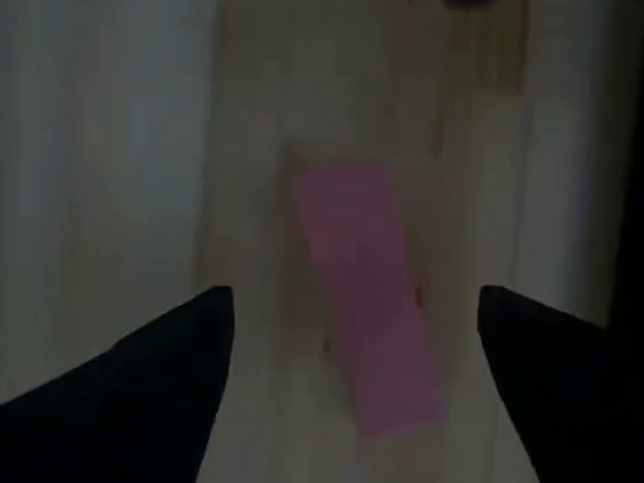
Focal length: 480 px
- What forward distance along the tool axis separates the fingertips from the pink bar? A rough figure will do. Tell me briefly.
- Around 2 cm to go.
